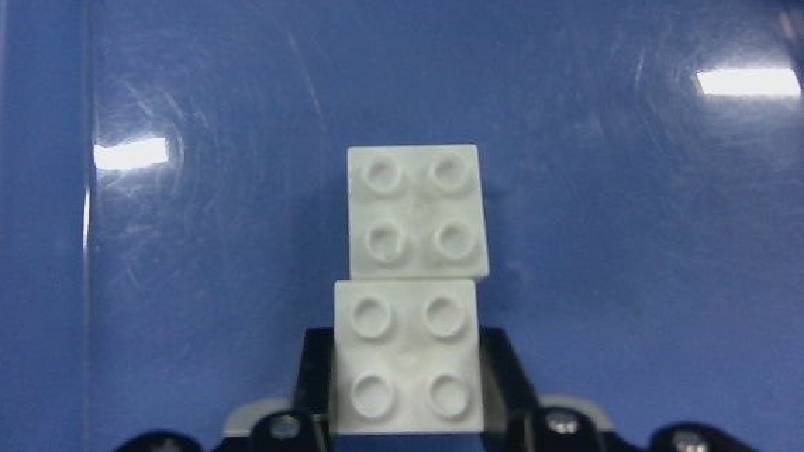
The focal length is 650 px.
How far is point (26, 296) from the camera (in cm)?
15.0
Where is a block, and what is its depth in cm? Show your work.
Location: (414, 196)
Edge pixels: (348, 211), (482, 211)
Apparent size = 482 - 348 = 134 px
True size ≈ 3.1 cm
Distance from the camera = focal length · true size / apparent size = 650 · 3.1 / 134 = 15.0 cm
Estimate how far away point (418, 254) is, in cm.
15.0
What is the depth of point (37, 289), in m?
0.15
